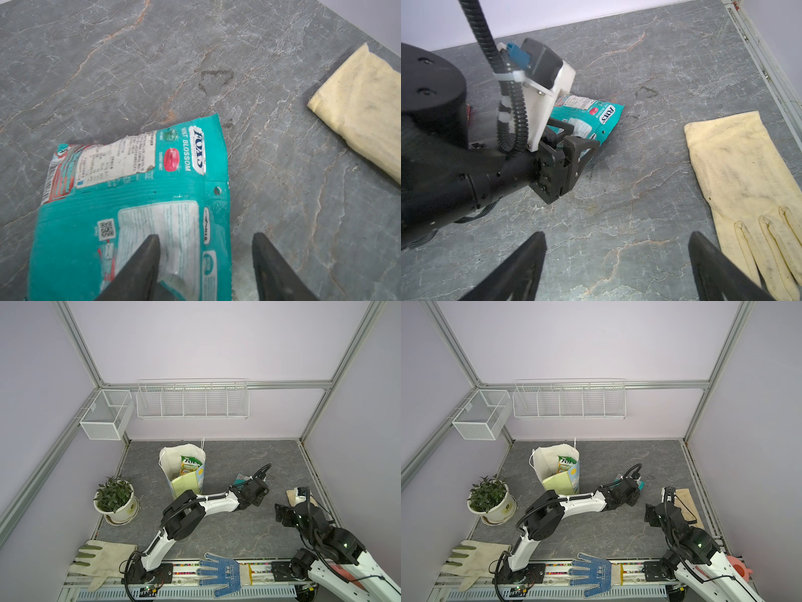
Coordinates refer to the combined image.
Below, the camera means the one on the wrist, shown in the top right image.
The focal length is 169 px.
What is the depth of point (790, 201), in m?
0.238
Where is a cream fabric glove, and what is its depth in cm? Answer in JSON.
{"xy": [751, 182], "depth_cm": 25.5}
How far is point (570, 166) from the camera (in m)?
0.192
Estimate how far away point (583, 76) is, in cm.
41.8
